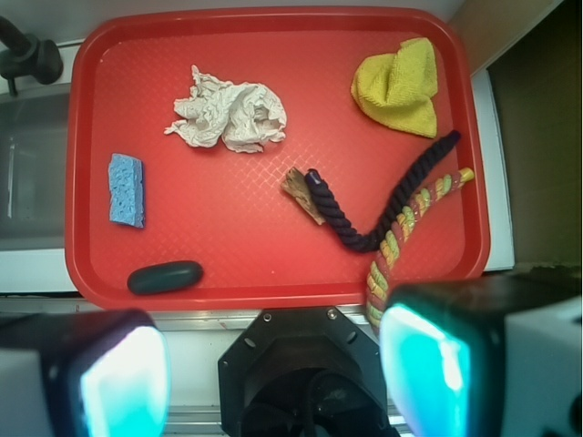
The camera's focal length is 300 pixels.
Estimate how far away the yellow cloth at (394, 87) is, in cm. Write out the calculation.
Real span ≈ 8.7 cm
Edge pixels: (351, 87), (437, 87)
Span in pixels = 437 − 351 = 86 px
Distance from the camera = focal length × real span ÷ span in pixels = 300 × 8.7 ÷ 86 = 30.3 cm
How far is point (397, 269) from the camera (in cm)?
29.7
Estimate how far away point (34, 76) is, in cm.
30.4
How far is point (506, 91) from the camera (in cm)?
30.0
